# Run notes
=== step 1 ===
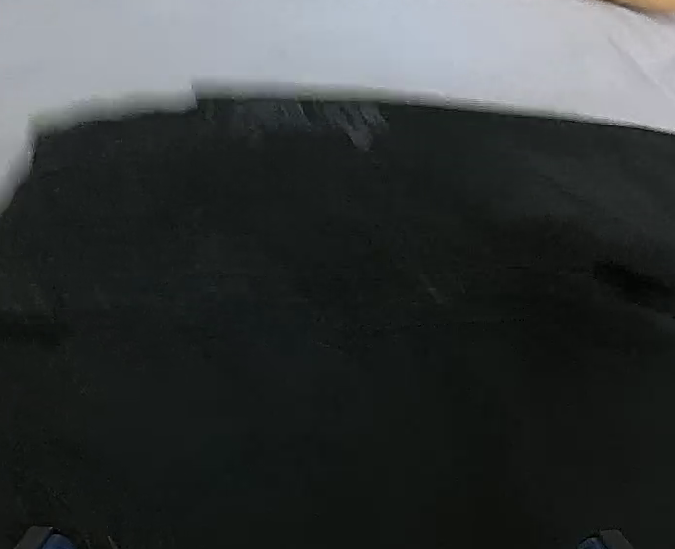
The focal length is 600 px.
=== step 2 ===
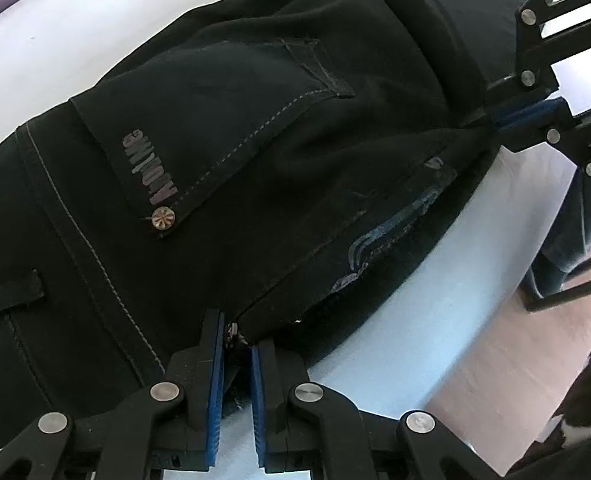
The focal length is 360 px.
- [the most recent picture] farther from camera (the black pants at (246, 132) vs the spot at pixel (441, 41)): the spot at pixel (441, 41)
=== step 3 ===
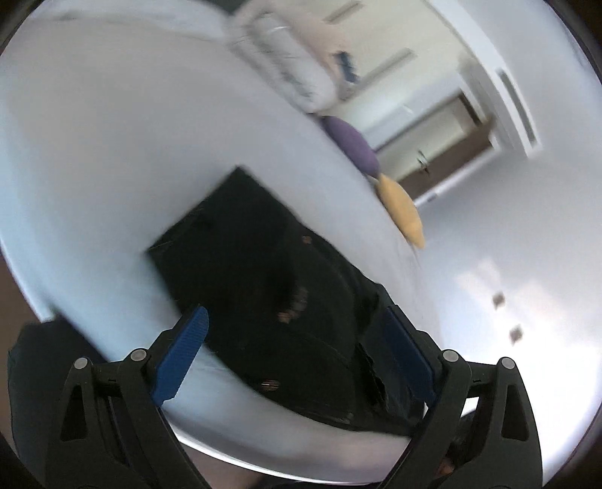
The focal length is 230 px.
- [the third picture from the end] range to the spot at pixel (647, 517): 0.227m
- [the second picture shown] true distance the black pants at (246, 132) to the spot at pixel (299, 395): 0.112m
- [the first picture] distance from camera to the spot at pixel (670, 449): 0.252m
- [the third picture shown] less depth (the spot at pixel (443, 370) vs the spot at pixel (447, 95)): the spot at pixel (443, 370)
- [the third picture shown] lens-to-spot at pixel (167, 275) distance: 0.182m
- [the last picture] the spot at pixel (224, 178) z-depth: 0.321m
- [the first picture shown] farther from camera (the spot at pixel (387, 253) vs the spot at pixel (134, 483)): the spot at pixel (387, 253)
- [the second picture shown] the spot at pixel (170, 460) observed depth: 0.062m
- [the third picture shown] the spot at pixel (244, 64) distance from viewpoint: 0.746m
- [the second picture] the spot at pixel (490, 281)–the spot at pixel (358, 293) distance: 0.076m
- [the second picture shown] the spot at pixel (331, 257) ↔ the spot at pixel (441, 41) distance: 0.177m
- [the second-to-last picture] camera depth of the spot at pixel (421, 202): 0.146m
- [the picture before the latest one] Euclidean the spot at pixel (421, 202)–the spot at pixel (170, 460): 0.129m
